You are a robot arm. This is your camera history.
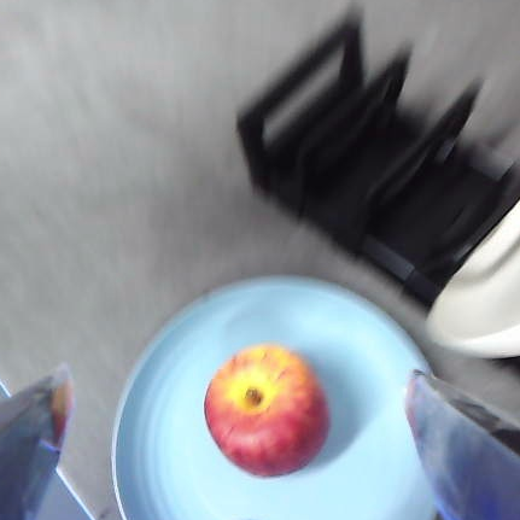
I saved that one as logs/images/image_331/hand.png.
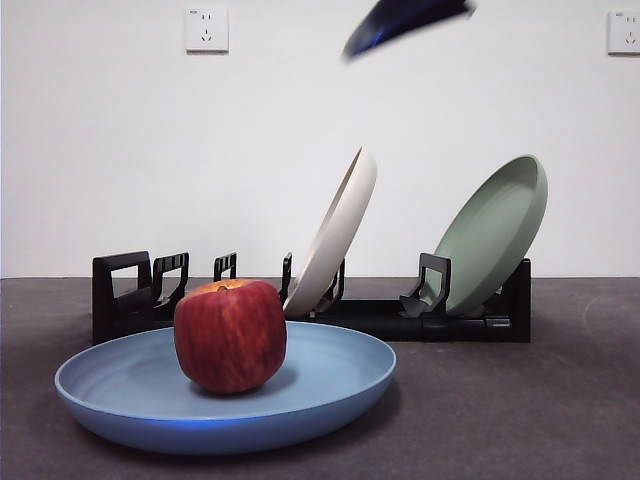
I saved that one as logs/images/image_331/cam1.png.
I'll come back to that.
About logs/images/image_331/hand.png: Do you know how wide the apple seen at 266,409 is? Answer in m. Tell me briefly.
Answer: I'd estimate 0.065 m.
